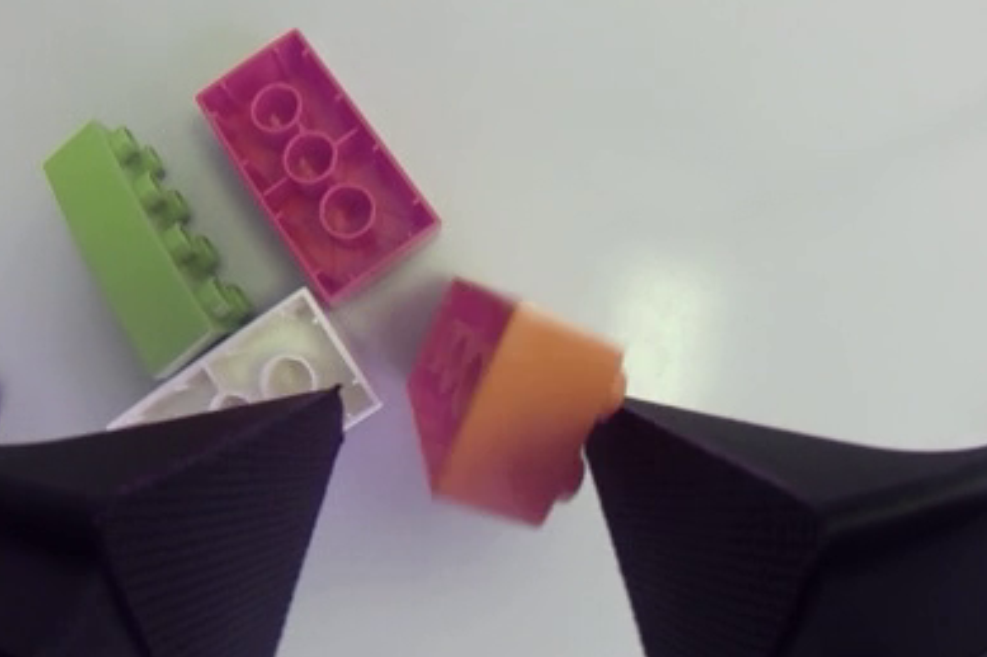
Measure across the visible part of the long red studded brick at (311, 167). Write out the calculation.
True size ~ 3.1 cm
Endpoints: (260, 203), (370, 127)
Apparent size = sqrt((370 - 260)**2 + (203 - 127)**2) = 134 px
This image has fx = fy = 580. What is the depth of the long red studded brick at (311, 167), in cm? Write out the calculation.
Depth = focal length * true size / apparent size = 580 * 3.1 / 134 = 13.4 cm
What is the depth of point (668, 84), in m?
0.16
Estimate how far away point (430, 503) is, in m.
0.14
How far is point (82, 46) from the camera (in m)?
0.15
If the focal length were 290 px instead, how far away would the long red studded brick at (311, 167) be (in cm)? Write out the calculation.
Depth = focal length * true size / apparent size = 290 * 3.1 / 134 = 6.7 cm
